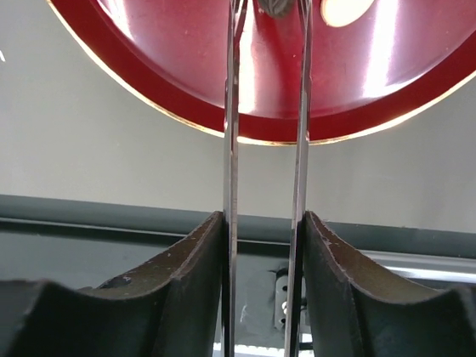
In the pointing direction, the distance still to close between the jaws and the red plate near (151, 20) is 131 mm.
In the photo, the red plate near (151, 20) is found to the left of the gripper.
